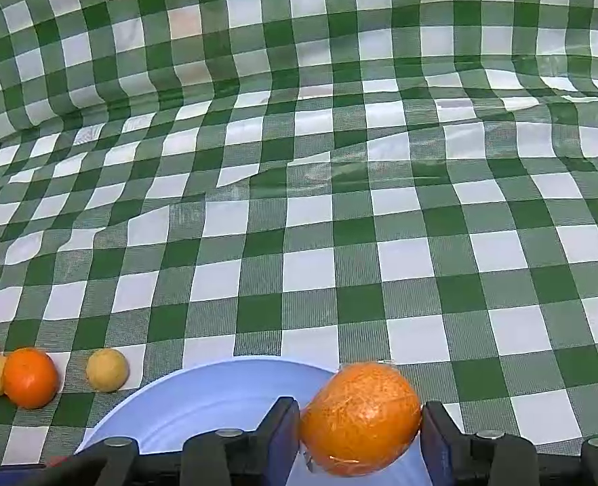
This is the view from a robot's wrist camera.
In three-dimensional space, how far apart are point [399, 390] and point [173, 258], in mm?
It's about 256 millimetres.
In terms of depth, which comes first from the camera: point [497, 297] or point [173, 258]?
That would be point [497, 297].
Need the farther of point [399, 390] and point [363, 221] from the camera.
Point [363, 221] sits farther back.
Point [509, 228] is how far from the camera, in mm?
Its depth is about 325 millimetres.
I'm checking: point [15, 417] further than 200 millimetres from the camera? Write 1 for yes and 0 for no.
1
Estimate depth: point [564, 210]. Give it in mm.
The camera is 327 millimetres from point [564, 210].
